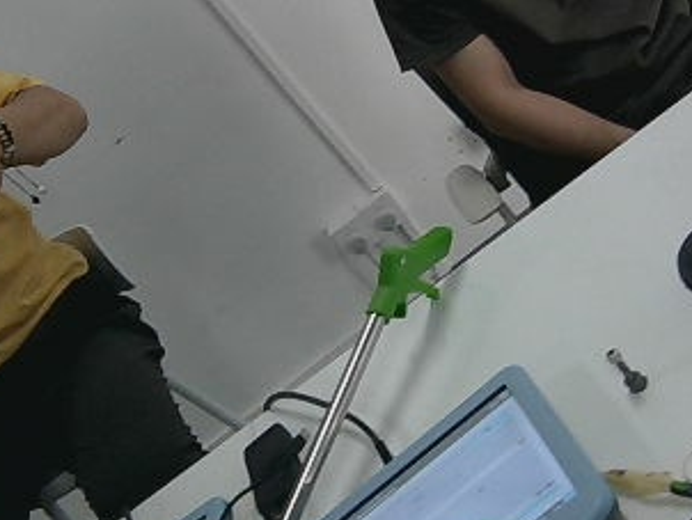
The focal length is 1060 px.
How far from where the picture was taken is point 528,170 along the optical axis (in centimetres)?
157.0

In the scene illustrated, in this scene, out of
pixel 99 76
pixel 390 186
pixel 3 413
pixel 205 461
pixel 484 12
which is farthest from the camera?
pixel 390 186

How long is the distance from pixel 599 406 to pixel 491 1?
75.9 cm

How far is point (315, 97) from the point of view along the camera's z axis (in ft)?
7.630

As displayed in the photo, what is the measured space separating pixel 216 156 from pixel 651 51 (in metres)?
1.167

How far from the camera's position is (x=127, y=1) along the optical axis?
2195mm

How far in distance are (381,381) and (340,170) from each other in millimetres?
1344

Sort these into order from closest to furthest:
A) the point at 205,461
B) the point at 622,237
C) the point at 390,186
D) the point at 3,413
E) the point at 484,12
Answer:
1. the point at 622,237
2. the point at 205,461
3. the point at 484,12
4. the point at 3,413
5. the point at 390,186

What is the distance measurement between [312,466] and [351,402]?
155 millimetres

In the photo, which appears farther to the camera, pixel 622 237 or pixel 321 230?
pixel 321 230

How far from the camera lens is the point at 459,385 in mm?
1004

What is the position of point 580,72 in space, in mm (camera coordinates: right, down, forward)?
(321, -258, 1452)

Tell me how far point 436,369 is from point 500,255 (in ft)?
0.507

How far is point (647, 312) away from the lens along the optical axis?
2.956 ft

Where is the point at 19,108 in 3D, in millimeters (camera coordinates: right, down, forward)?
(-443, -205, 1432)

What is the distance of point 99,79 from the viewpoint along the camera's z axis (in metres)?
2.253

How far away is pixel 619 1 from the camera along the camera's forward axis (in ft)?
4.770

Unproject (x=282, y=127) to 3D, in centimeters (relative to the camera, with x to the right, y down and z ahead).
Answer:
(-14.0, -29.5, 234.7)

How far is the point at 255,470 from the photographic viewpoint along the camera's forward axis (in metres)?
1.096

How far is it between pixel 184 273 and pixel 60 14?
64.3 cm

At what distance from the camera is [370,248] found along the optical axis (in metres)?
2.471
